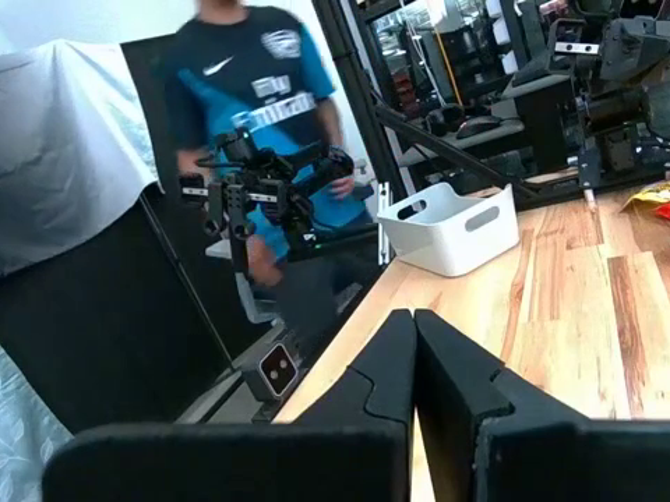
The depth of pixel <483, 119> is 47 inches.
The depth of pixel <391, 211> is 29 inches.
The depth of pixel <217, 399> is 93 inches.
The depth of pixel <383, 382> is 3 inches.
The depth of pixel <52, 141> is 69 inches.
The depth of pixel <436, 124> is 54 inches.
